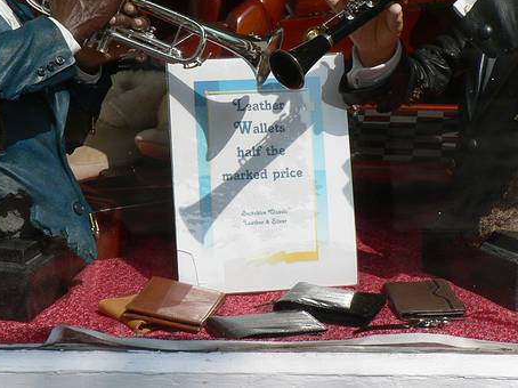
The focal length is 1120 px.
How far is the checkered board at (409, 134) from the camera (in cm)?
275.2
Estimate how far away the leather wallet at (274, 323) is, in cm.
241.2
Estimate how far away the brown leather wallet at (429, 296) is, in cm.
247.5
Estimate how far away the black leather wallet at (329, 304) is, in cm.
246.7
